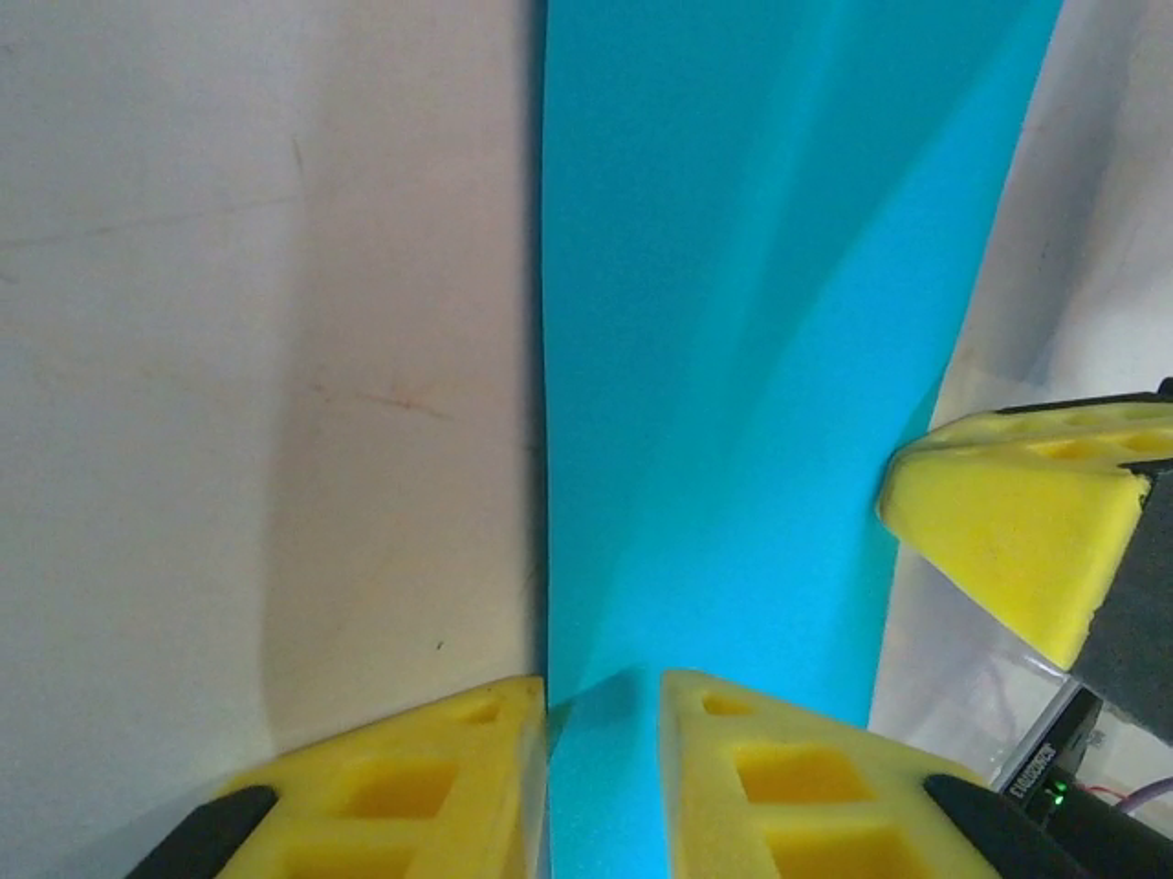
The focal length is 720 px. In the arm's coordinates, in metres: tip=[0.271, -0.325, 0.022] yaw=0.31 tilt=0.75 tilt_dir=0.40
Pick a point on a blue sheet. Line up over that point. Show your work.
Blue sheet: pixel (772, 174)
Spot straight below the gripper: (579, 691)
Gap right in the image: about 0.032 m
Gap up in the image: about 0.064 m
Image right, in the arm's axes = (cos(yaw), sin(yaw)) = (cos(0.31), sin(0.31)) = (0.952, 0.305)
Image up, in the arm's axes = (-sin(yaw), cos(yaw)) = (-0.305, 0.952)
Move = gap right * image right + gap up * image up = 0.032 * (0.952, 0.305) + 0.064 * (-0.305, 0.952) = (0.011, 0.071) m
Goal = tip + move = (0.271, -0.325) + (0.011, 0.071) = (0.282, -0.254) m
Distance to move = sqrt(0.011^2 + 0.071^2) = 0.072 m
Lined up to begin with (within 0.02 m)? 0.072 >= 0.02, so no
